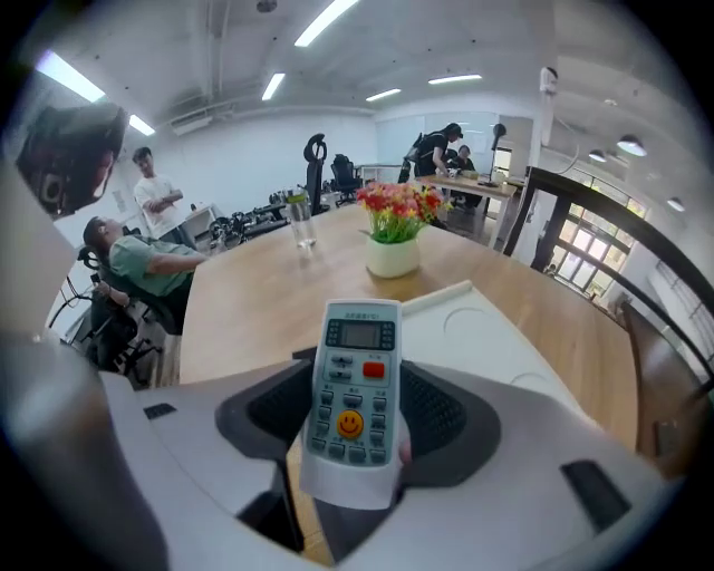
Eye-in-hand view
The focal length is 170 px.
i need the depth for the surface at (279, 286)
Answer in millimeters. 377
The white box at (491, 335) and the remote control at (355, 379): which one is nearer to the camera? remote control
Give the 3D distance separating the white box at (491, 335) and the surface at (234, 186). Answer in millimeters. 5914
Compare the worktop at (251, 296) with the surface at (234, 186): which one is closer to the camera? worktop at (251, 296)
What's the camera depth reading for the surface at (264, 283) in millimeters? 389
